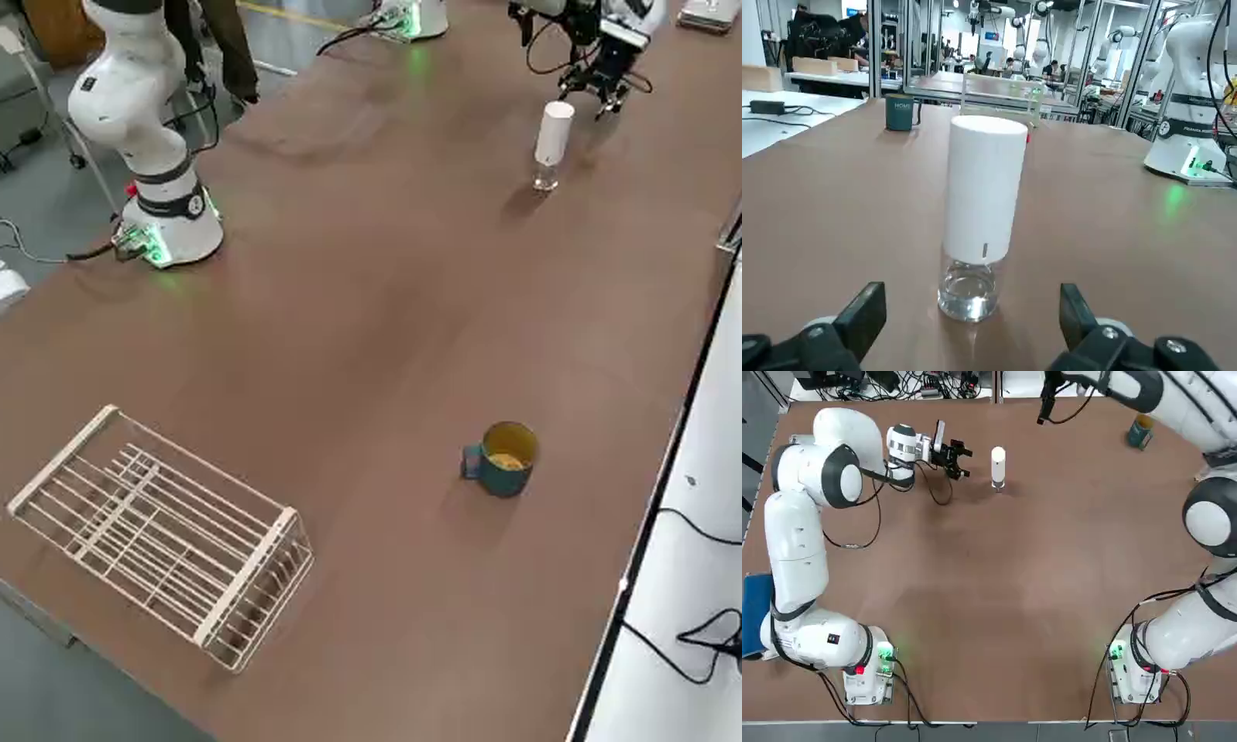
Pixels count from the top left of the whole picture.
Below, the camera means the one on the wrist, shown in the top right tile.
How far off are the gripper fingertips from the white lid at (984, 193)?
Around 0.091 metres, I'd say.
